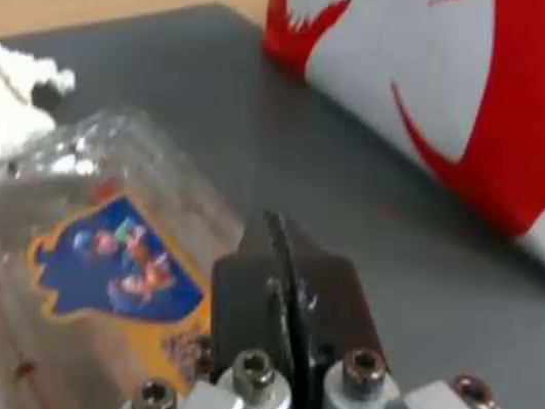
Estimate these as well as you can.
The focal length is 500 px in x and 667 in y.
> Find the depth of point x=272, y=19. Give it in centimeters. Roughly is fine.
Depth: 41 centimeters.
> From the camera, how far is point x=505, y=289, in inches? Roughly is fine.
That's 11 inches.
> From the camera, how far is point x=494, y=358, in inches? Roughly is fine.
It's 9 inches away.
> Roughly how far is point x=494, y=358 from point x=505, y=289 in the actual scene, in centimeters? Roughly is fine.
The distance is about 5 centimeters.
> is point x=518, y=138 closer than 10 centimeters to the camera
No.
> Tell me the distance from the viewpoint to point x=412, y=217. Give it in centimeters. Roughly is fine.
Roughly 30 centimeters from the viewpoint.
